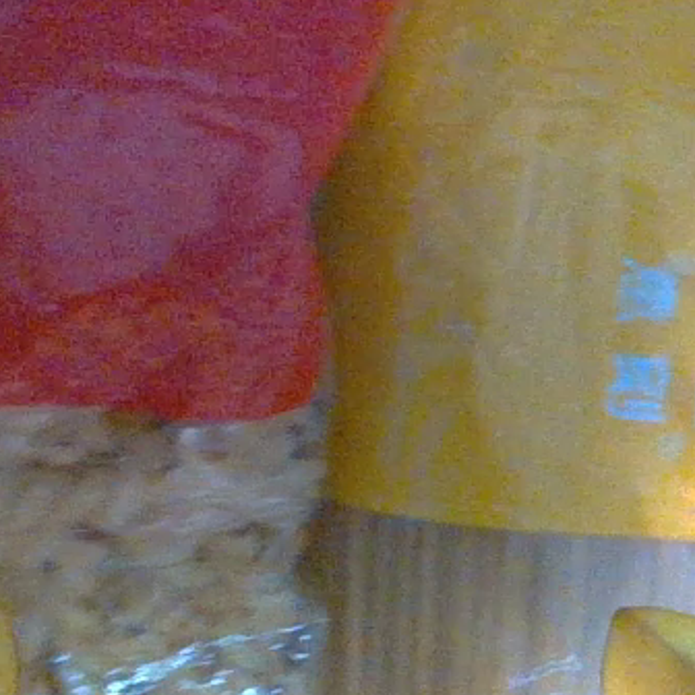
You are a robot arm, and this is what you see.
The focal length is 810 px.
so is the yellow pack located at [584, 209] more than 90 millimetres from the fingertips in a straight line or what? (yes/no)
no

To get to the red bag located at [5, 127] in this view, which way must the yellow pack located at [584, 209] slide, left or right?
left

